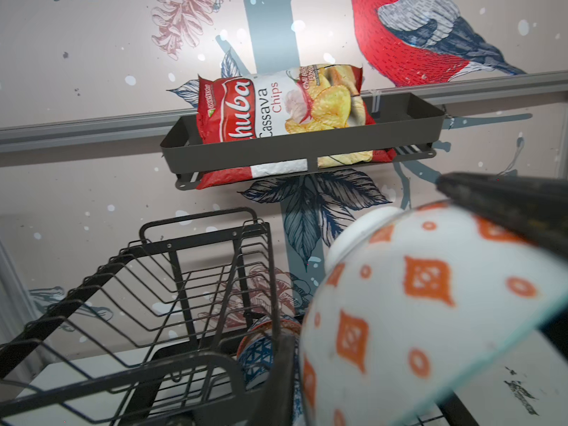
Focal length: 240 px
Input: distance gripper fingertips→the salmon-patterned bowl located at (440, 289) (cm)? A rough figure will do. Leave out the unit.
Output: 6
